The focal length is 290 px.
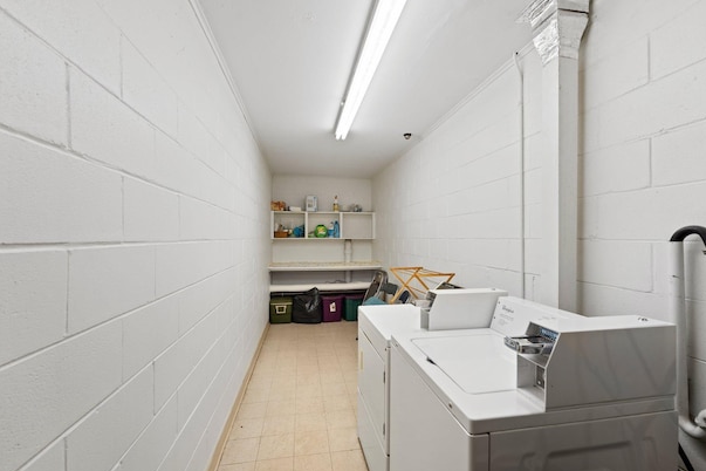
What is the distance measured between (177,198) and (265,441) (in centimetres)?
167

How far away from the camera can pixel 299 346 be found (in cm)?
352

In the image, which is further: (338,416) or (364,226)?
(364,226)

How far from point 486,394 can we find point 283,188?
15.5 feet

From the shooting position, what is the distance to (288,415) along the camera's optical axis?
216cm

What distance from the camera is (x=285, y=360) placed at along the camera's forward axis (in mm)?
3120

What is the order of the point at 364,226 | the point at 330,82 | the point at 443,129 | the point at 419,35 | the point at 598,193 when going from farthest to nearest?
the point at 364,226 → the point at 443,129 → the point at 330,82 → the point at 419,35 → the point at 598,193

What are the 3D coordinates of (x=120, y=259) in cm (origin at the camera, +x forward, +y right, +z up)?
(84, -67, -7)

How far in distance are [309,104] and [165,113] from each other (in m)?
1.53

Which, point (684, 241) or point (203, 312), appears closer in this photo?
point (684, 241)

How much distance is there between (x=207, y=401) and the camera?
1.59m

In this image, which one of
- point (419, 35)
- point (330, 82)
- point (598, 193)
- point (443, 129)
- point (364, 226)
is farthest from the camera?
point (364, 226)

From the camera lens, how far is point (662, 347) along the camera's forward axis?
2.78ft

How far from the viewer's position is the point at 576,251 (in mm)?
1402

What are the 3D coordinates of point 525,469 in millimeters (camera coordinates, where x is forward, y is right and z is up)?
(752, 458, -621)

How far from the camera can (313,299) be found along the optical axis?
442cm

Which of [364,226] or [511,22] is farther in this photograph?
[364,226]

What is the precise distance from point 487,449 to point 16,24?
1371mm

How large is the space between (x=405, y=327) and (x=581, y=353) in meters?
0.78

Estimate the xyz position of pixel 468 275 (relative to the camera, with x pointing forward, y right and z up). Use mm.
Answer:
(2279, 921, -323)

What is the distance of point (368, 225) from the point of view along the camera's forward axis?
5327 millimetres

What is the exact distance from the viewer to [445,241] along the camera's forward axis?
2658 mm

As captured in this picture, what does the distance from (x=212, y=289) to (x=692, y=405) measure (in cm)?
214
